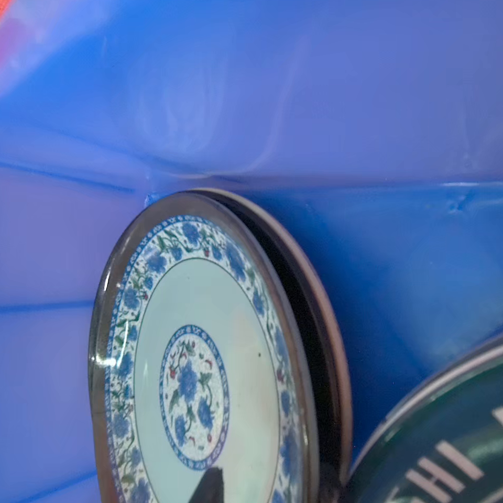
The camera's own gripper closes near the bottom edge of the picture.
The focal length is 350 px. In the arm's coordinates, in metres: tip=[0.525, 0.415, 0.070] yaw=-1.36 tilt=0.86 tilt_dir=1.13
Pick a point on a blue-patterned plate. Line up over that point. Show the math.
Blue-patterned plate: at (200, 378)
Where the gripper would land: (287, 470)
Gap right in the picture ≈ -0.053 m
Gap up in the picture ≈ 0.014 m
Picture right, in the arm's axes = (cos(yaw), sin(yaw)) = (cos(-1.36), sin(-1.36)) = (0.209, -0.978)
Picture up, in the arm's axes = (-sin(yaw), cos(yaw)) = (0.978, 0.209)
Move = gap right × picture right + gap up × picture up = -0.053 × (0.209, -0.978) + 0.014 × (0.978, 0.209) = (0.003, 0.055) m
New position = tip + move = (0.525, 0.415) + (0.003, 0.055) = (0.528, 0.470) m
Length of the move = √(0.003² + 0.055²) = 0.055 m
Lined up to begin with (within 0.02 m)? 0.055 ≥ 0.02, so no
